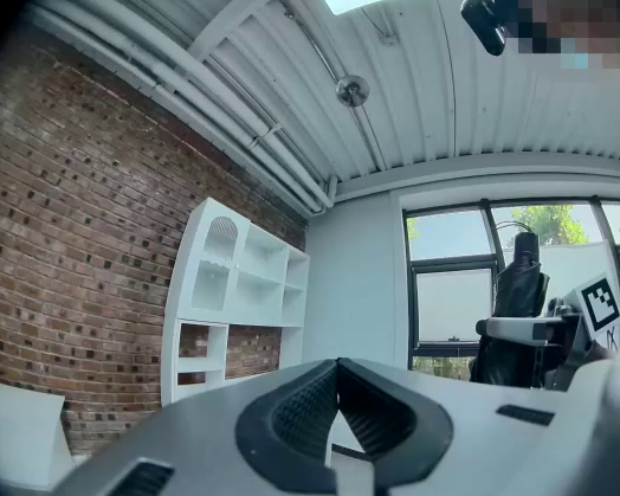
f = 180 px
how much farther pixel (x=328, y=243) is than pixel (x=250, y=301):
0.63 m
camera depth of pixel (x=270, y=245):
1.43 m
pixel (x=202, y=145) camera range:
1.22 m
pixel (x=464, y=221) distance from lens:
1.48 m
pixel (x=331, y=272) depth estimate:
1.78 m
